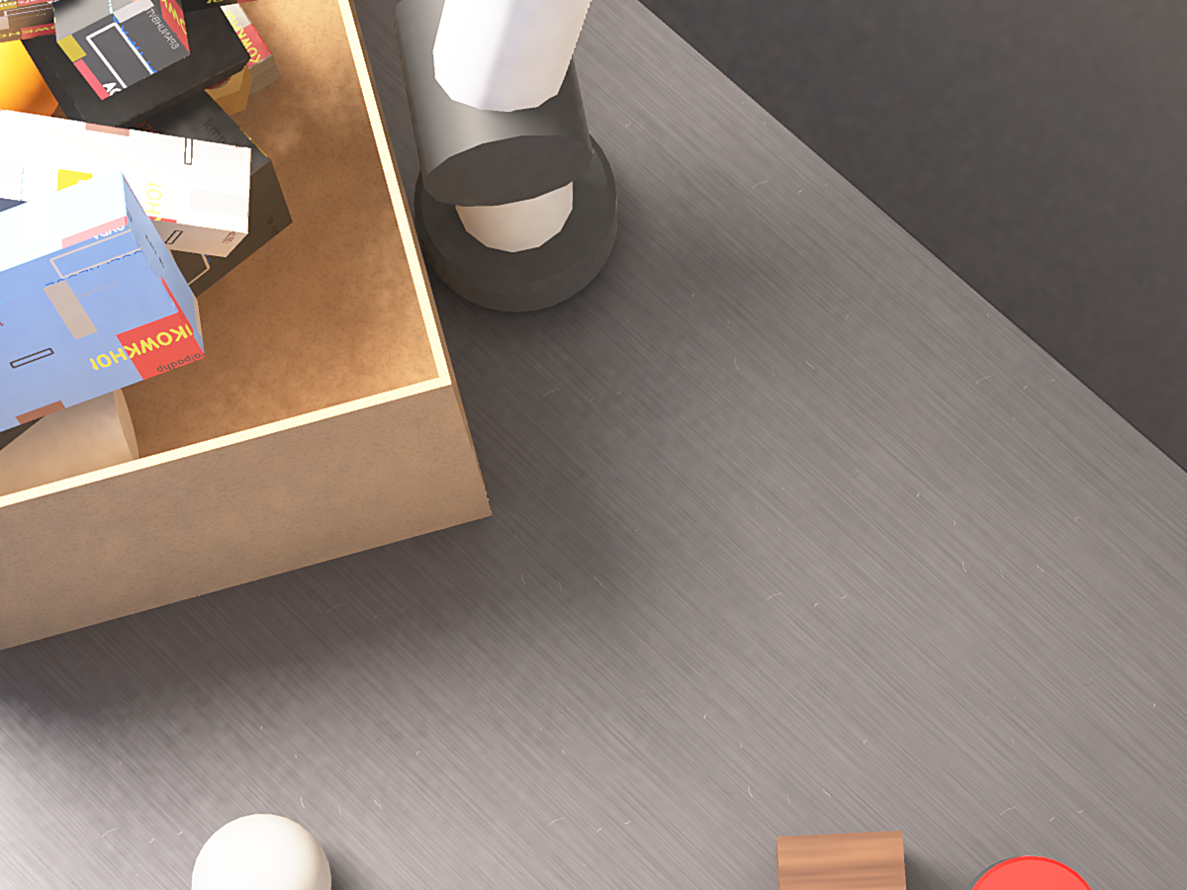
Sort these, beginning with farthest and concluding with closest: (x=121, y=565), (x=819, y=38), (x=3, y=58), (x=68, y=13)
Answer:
(x=819, y=38), (x=3, y=58), (x=121, y=565), (x=68, y=13)

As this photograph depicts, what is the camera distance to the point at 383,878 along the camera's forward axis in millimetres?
1424

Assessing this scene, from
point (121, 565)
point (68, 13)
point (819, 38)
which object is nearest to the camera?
point (68, 13)

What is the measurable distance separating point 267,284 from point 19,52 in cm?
17.3

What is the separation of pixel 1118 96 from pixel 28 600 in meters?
0.833

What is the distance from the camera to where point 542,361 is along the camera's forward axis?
58.90 inches

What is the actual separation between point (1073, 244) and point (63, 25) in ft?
3.389

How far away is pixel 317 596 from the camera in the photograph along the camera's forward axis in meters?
1.466

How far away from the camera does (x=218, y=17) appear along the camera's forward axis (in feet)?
4.629

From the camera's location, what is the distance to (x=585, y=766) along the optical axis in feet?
4.708

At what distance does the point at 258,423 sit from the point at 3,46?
23.2 cm

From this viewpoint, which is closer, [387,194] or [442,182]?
[442,182]

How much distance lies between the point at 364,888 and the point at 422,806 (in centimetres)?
4.9

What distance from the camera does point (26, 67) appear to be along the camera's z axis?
1487 mm

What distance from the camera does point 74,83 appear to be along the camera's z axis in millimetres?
1379

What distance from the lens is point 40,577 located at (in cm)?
136.8

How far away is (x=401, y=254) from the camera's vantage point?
1.513 metres

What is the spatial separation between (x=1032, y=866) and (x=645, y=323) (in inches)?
14.17

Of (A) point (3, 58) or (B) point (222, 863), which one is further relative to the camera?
(A) point (3, 58)

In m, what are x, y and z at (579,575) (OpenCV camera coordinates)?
(-0.007, 0.066, 1.463)

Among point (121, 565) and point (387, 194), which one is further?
point (387, 194)

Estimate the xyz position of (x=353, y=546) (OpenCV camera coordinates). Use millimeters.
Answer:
(-121, 51, 1460)

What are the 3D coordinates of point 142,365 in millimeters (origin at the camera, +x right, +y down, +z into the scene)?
(-206, -36, 1327)
